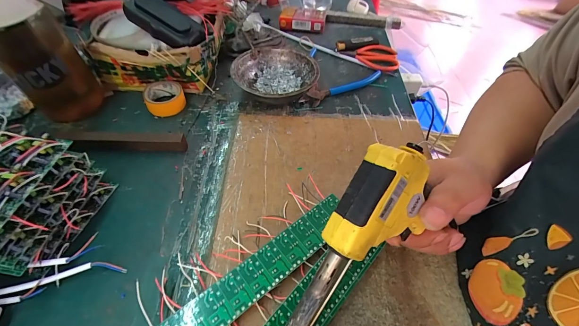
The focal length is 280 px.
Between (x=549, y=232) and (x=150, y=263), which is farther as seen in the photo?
(x=150, y=263)

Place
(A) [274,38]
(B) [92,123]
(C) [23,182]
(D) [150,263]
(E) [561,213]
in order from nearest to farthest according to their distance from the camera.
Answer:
1. (E) [561,213]
2. (C) [23,182]
3. (D) [150,263]
4. (B) [92,123]
5. (A) [274,38]

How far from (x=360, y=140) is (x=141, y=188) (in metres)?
0.28

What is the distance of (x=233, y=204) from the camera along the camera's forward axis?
316 millimetres

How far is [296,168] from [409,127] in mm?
180

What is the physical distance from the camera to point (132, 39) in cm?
40.7

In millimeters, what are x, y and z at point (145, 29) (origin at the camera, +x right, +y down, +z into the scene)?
(-203, -189, 399)

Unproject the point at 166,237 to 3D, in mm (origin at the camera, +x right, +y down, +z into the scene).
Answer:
(-127, 77, 293)

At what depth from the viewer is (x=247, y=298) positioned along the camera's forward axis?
24.2 centimetres

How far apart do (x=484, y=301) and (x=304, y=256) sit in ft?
0.50

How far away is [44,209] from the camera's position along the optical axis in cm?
25.6

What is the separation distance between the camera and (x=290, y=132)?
389 millimetres

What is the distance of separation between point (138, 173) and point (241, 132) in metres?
0.14

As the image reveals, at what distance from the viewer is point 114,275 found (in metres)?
0.27

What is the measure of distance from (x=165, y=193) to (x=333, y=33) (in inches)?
17.51

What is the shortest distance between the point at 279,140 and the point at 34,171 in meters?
0.25

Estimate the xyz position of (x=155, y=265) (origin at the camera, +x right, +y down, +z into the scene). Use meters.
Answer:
(-0.132, 0.101, 0.276)

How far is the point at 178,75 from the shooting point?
41.2 cm

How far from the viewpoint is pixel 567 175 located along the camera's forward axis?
0.21 m

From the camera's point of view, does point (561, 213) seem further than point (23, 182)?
No

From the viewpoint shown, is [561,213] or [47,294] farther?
[47,294]

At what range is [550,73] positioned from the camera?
0.30 m

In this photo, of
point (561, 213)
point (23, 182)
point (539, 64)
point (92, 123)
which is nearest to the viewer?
point (561, 213)
